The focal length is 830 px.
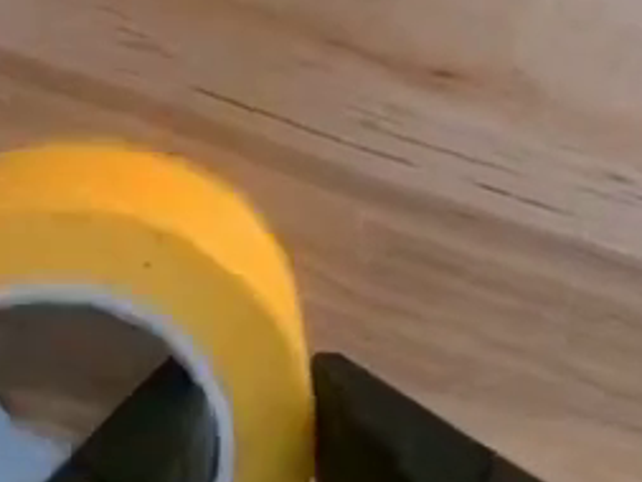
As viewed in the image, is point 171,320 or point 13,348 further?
point 13,348

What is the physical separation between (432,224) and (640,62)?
0.106ft

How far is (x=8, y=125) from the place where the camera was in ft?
0.350

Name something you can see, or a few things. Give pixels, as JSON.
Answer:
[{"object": "yellow ring-shaped tape roll", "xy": [59, 336]}]

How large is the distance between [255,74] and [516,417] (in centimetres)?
6.5

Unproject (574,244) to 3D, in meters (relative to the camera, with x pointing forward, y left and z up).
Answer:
(0.119, -0.034, -0.001)

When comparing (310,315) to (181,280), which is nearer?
(181,280)

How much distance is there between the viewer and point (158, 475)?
2.76 inches

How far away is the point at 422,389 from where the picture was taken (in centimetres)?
12.6

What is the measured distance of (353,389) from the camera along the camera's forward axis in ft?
0.305

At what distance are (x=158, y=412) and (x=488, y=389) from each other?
59 millimetres

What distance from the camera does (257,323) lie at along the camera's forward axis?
0.305 feet

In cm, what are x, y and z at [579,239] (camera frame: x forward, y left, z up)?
(11.9, -3.4, 0.0)

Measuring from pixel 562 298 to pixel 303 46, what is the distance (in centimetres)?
5.1

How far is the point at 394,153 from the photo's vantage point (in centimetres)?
11.2

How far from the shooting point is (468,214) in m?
0.116

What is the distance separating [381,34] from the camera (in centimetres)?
10.7
